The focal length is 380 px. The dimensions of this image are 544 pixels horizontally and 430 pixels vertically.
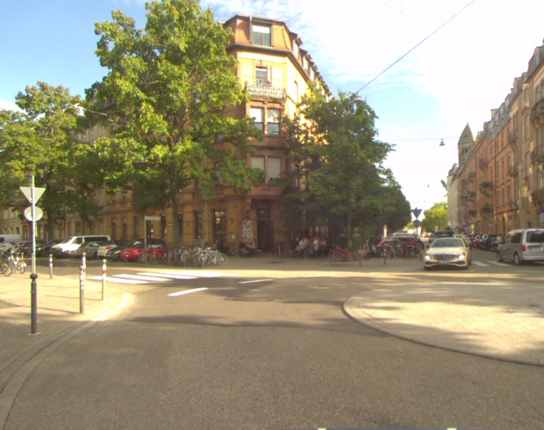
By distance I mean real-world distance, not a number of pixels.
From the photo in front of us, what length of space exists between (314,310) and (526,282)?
819cm

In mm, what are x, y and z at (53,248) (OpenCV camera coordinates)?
(-18385, 2974, 35687)

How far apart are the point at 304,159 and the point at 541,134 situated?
20.4 metres

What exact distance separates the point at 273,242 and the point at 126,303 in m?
19.7

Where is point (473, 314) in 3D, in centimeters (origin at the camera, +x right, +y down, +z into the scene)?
(382, 187, 673)

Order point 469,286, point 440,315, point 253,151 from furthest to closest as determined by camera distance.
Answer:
point 253,151 > point 469,286 > point 440,315

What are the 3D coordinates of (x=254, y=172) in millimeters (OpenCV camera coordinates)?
(-945, -2601, 24366)

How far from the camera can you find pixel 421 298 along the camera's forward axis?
874cm

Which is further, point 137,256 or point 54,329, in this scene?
point 137,256

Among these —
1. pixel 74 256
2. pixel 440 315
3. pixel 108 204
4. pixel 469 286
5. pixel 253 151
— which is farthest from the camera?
pixel 108 204

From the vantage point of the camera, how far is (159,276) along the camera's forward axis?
17.1 metres

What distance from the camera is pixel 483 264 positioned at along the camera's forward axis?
63.3 feet

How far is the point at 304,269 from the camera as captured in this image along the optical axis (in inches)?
725

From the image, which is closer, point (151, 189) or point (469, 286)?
point (469, 286)

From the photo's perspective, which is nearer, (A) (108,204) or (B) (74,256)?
(B) (74,256)

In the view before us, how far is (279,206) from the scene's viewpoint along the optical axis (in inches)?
1178

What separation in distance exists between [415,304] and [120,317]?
6.34 metres

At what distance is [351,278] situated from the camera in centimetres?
1448

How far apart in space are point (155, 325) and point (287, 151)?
23.5 metres

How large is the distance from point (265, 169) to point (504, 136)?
108ft

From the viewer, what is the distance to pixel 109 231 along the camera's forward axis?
148 ft

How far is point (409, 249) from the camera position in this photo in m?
25.1

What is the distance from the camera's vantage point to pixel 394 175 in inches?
843
